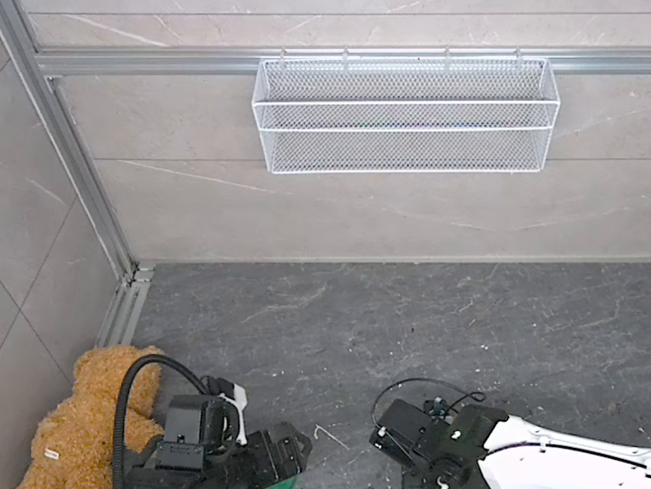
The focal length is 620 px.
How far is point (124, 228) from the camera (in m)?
1.21
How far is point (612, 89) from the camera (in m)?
0.99
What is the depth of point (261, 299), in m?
1.18
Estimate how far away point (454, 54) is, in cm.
91.5
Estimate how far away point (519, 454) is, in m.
0.58
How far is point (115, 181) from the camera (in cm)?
112.4
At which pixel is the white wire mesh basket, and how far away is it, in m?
(306, 126), 0.956 m
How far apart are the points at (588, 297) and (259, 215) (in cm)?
64.5
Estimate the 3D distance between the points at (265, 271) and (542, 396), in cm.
58.2
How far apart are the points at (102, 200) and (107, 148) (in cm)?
10.5
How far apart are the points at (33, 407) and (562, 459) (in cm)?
79.1
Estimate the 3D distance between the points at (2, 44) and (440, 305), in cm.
79.3
